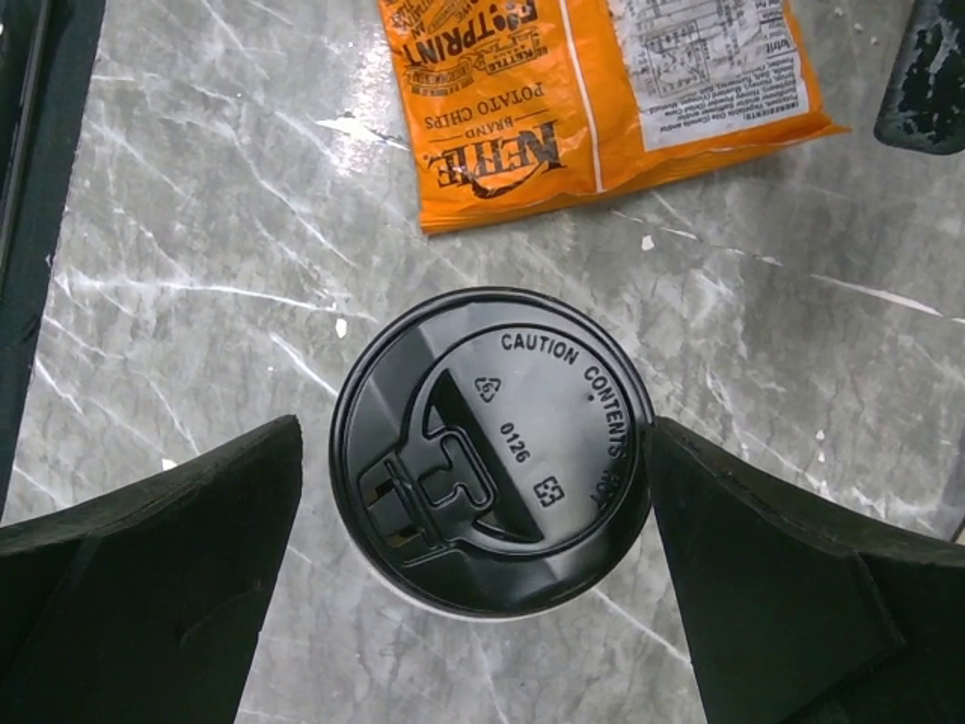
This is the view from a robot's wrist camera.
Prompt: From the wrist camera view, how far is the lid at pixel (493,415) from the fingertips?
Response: 0.3 inches from the fingertips.

